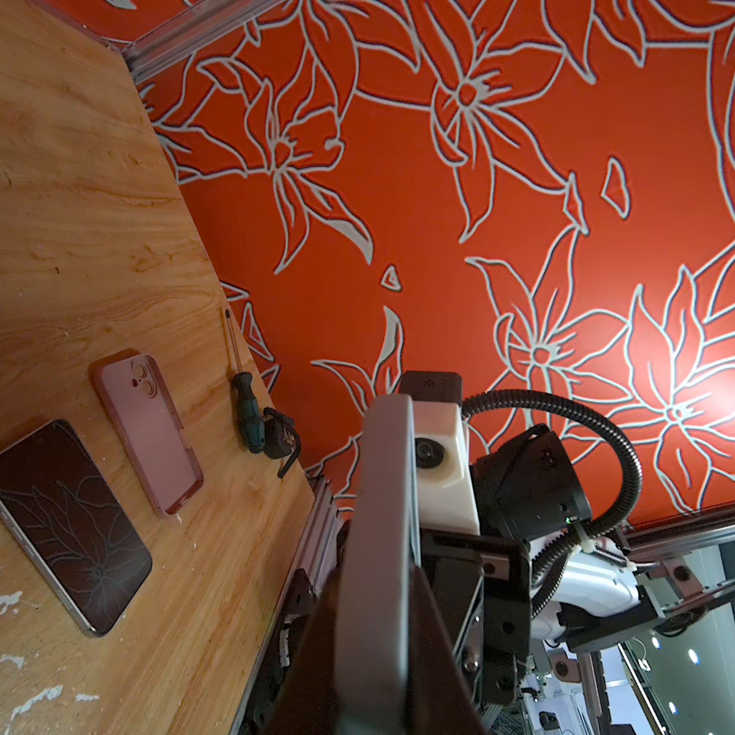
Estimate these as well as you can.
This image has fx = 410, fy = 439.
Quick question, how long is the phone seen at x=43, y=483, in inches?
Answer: Around 5.8 inches, longest side.
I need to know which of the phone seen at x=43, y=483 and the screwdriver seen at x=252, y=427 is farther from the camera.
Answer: My answer is the screwdriver.
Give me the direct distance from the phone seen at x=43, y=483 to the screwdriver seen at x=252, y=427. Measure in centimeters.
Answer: 28.0 centimeters or so.
